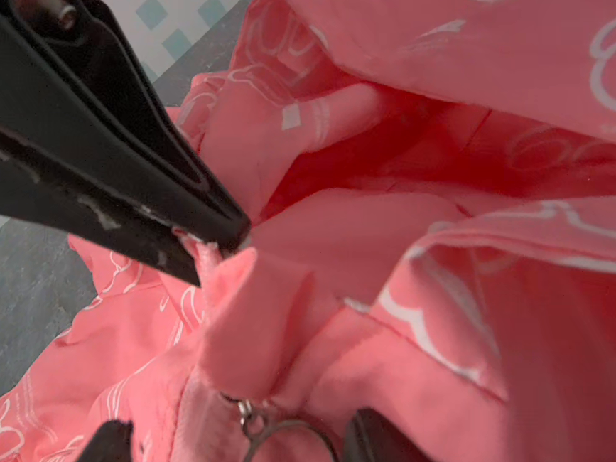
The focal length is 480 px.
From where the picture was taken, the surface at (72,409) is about 9.7 in away.
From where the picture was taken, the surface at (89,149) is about 3.7 in away.
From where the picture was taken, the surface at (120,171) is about 3.9 in away.
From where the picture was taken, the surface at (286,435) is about 3.9 in away.
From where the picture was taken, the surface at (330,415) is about 3.9 in away.
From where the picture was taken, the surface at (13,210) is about 3.9 in away.
